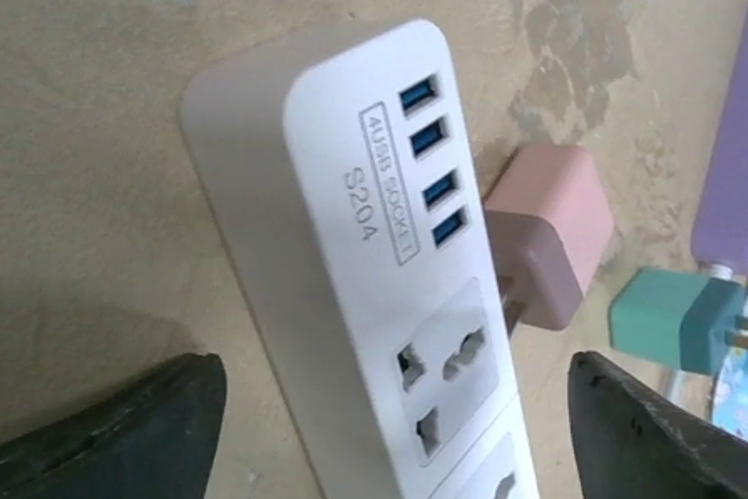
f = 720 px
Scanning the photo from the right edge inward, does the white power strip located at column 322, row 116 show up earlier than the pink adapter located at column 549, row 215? No.
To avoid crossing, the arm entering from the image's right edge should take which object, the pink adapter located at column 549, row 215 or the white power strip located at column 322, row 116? The pink adapter.
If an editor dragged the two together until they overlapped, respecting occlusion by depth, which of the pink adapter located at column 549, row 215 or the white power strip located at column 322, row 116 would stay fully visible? The white power strip.
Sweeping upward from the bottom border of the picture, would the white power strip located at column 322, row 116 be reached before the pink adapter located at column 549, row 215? No.
